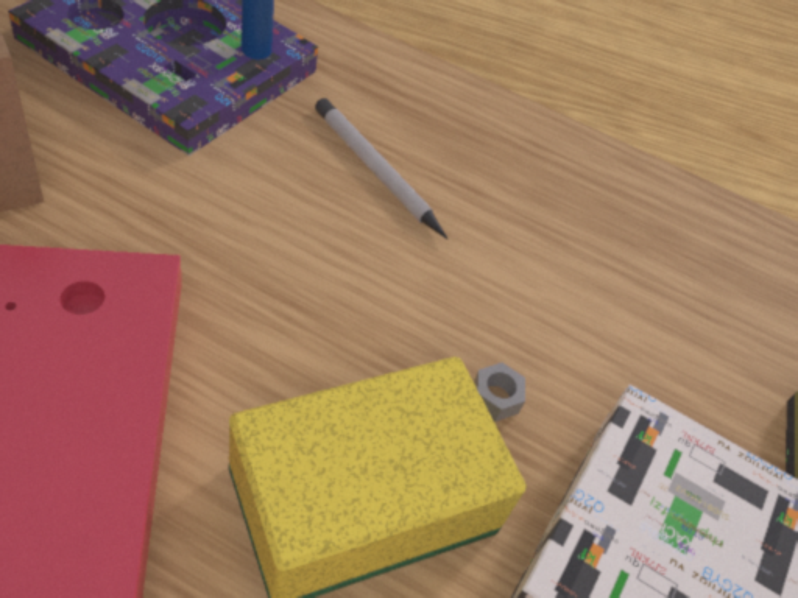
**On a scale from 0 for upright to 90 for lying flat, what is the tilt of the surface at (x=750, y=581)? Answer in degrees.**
90

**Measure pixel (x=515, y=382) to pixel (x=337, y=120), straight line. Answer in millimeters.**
166

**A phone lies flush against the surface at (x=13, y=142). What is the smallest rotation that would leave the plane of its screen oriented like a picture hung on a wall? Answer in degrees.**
0

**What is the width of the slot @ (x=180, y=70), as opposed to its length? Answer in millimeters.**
8

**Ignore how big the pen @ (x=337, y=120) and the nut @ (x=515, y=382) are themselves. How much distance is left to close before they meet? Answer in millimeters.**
72

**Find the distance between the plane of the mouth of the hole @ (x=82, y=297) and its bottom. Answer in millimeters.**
8

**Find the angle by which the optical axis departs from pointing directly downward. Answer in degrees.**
39

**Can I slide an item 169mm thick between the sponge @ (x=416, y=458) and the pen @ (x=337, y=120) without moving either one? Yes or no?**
No

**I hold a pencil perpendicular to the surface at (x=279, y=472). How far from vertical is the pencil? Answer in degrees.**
0

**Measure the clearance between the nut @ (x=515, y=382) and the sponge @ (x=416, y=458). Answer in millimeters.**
13

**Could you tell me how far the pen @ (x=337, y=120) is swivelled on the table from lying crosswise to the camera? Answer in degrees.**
53

